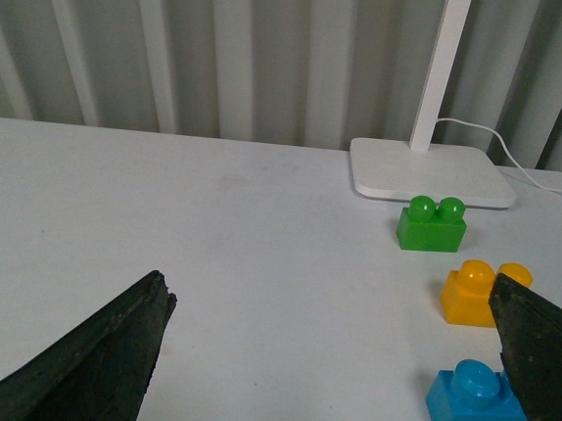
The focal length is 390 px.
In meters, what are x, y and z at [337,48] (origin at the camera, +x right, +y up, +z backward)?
(0.085, 0.243, -0.585)

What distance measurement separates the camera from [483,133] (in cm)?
61.4

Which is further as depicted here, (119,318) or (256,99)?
(256,99)

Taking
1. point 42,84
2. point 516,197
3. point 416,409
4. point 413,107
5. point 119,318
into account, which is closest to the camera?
point 119,318

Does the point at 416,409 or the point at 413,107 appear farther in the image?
the point at 413,107

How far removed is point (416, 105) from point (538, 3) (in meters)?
0.200

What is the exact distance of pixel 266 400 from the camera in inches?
10.89

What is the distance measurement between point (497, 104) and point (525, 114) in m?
0.065

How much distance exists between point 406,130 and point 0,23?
68.4 cm

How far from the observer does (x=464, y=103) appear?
0.622 metres

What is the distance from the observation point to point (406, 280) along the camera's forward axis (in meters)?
0.385

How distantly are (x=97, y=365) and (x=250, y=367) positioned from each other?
0.812ft

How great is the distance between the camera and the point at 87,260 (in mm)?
395

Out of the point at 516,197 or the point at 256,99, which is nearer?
the point at 516,197

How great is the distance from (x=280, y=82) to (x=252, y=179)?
8.52 inches

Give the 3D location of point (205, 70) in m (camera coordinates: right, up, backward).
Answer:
(-0.129, 0.238, -0.669)

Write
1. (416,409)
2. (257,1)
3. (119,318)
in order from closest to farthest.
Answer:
(119,318), (416,409), (257,1)

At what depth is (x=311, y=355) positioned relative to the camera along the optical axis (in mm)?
310

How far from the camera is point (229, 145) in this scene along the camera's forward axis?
631 mm

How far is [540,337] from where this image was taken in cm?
8.0

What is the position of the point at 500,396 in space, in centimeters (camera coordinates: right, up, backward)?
(13.5, -11.4, -23.5)

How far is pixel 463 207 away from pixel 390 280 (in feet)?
0.362

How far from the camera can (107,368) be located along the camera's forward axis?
0.238ft
